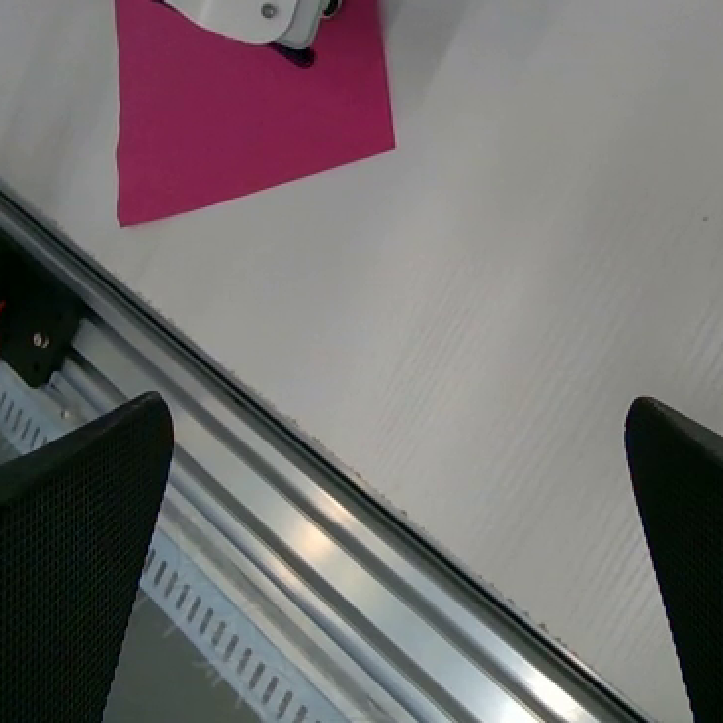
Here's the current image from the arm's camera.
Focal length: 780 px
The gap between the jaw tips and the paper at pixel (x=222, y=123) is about 14 in.
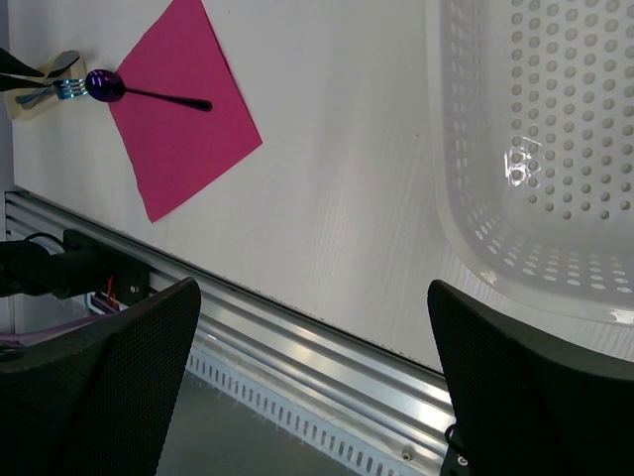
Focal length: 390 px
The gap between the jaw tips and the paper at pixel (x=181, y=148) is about 14 in.
